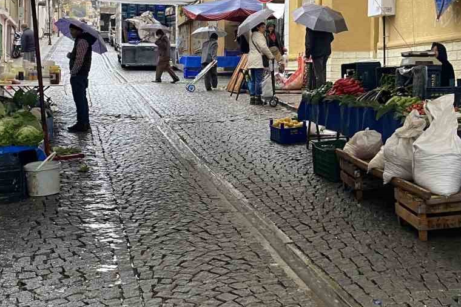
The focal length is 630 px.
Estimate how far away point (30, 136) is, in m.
7.137
